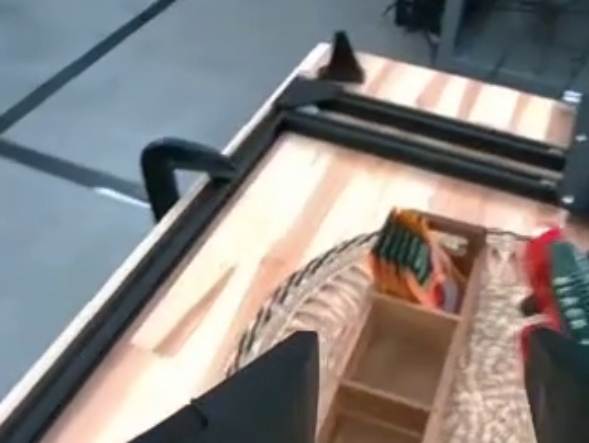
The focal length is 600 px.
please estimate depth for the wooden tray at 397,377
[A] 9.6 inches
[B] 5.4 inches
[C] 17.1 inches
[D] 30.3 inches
C
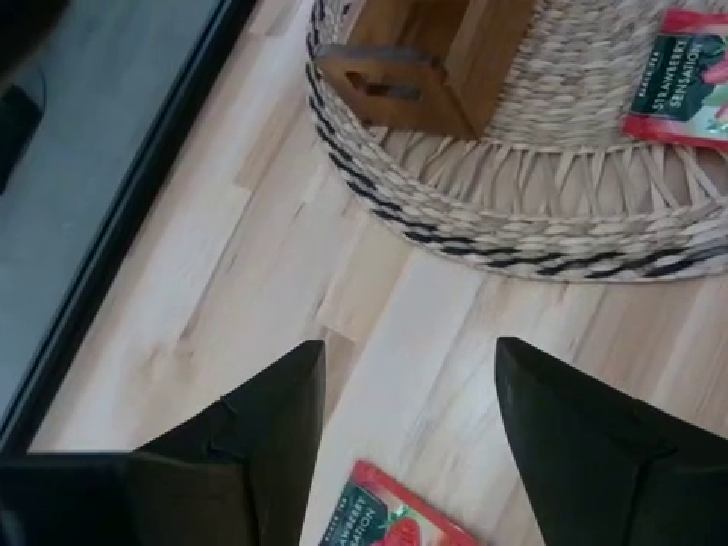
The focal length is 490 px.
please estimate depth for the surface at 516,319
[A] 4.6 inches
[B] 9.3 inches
B
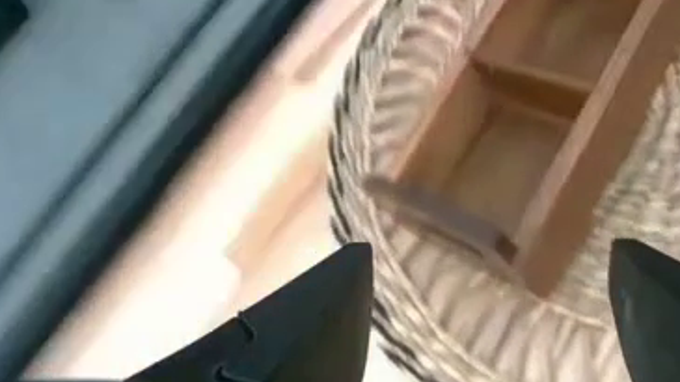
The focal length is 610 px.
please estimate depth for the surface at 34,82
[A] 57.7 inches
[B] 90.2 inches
B
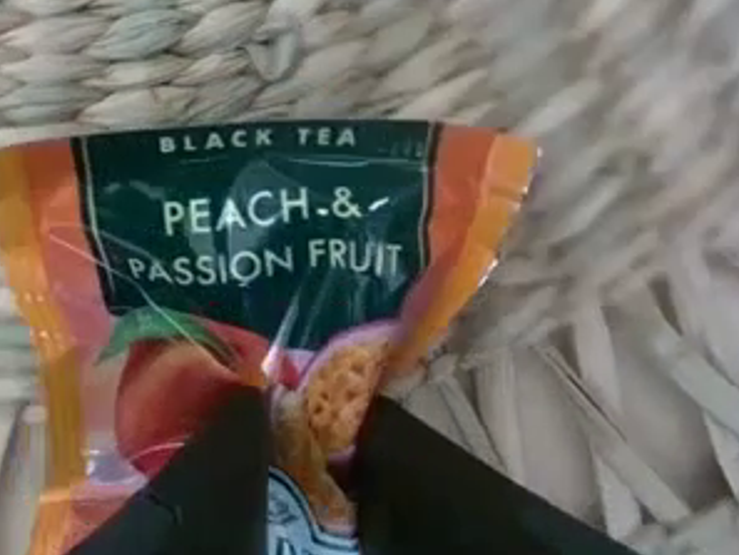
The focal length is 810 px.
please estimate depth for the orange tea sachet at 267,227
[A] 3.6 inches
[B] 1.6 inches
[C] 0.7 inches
A
